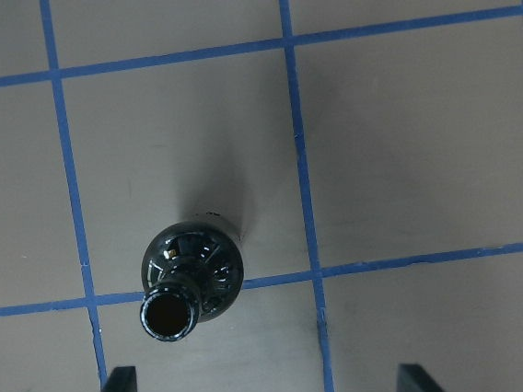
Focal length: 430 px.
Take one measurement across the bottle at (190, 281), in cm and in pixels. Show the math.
True span ≈ 6.8 cm
Edges: (160, 233), (213, 317)
Span in pixels = √((213 − 160)² + (317 − 233)²) = 99 px
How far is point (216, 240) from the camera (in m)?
0.29
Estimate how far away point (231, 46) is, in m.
0.43
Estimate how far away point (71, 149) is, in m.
0.44
